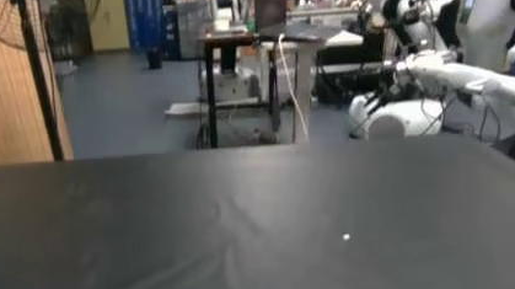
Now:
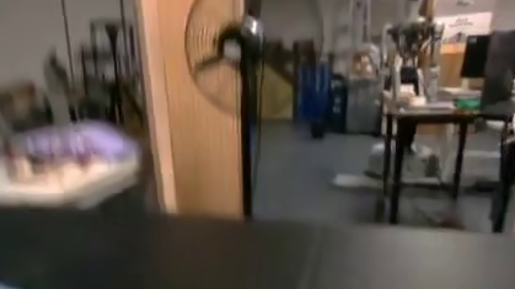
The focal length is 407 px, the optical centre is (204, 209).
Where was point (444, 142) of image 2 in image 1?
[260, 62]
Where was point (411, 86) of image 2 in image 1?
[228, 9]
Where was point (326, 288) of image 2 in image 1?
[19, 224]
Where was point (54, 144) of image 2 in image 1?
out of view
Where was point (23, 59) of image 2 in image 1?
out of view
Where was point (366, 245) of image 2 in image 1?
[82, 175]
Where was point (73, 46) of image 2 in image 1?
out of view
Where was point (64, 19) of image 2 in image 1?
out of view
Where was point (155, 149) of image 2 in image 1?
out of view
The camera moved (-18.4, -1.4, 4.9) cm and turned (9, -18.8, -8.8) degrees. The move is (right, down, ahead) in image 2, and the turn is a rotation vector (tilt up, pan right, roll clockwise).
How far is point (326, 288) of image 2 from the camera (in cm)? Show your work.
In image 1: (19, 224)
Lens distortion: small
Without the rotation = (19, 224) rotated by (-9, 18.8, 8.8) degrees = (157, 268)
Disparity in x = 157 - 326 = -169 px
Pixels from centre = 157 - 204 = -47 px
Depth = (focal length · move right - pixels from centre · move ahead) / disparity = (407 · (-18.4) - (-47) · 4.9) / (-169) = (-7488.8 - (-230.3)) / (-169) = -7258.5 / (-169) = 42.9 cm
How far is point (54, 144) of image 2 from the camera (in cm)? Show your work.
In image 1: out of view, so can't triangulate
Depth by eye ≈ 101.7 cm
